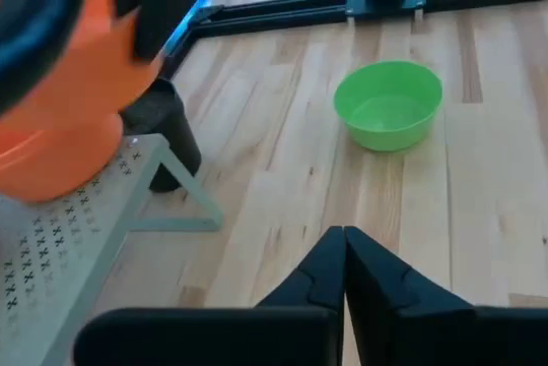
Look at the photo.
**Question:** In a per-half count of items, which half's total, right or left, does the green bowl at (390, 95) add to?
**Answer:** Right.

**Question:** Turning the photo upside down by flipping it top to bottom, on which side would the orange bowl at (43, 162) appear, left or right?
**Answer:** Left.

